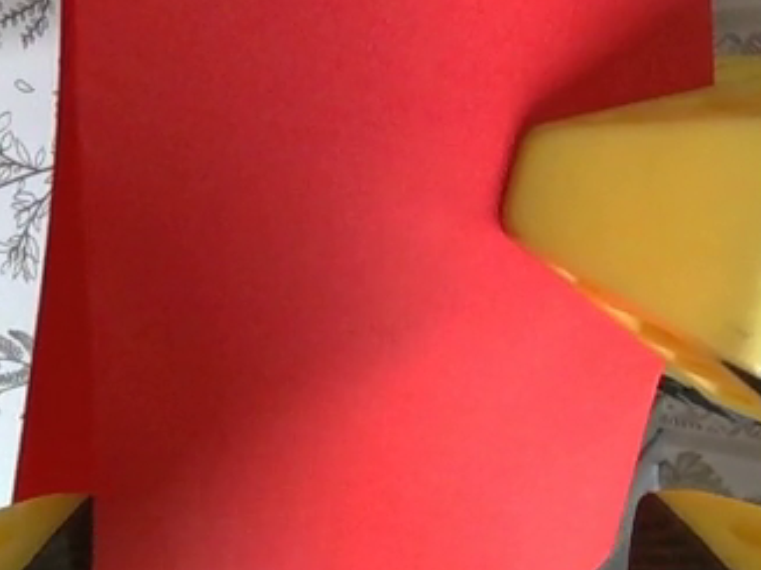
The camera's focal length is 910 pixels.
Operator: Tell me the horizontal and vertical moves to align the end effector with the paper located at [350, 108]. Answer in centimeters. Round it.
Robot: 0 to the left, then 4 up
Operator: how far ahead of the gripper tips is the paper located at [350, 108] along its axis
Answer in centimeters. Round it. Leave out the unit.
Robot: 3
